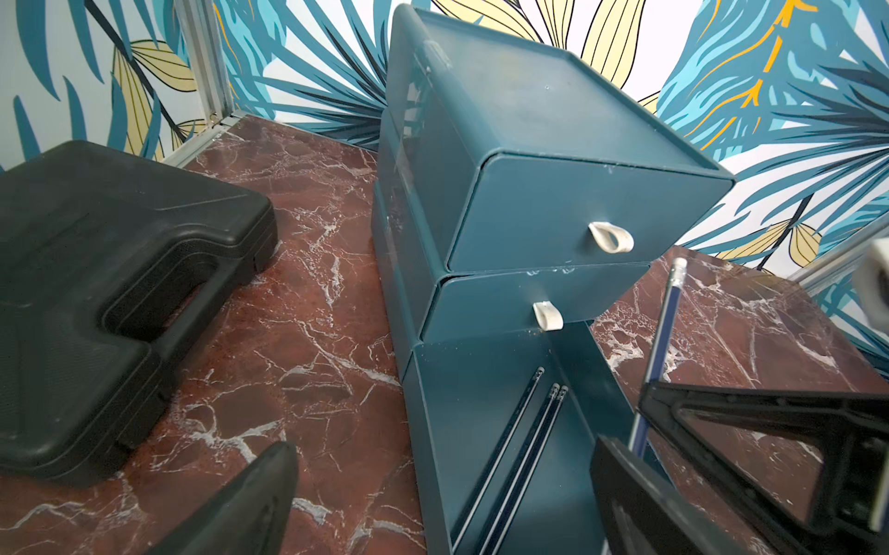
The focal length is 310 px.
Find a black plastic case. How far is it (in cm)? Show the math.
Pixel: (122, 230)
Endpoints: (138, 157), (138, 444)
Span in the image = 444 - 157 = 287 px
True span ≈ 23.6 cm
Distance from the camera = focal length · true span / span in the image = 310 · 23.6 / 287 = 25.5 cm
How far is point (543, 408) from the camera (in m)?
0.310
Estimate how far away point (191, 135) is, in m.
0.505
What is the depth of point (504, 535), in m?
0.237
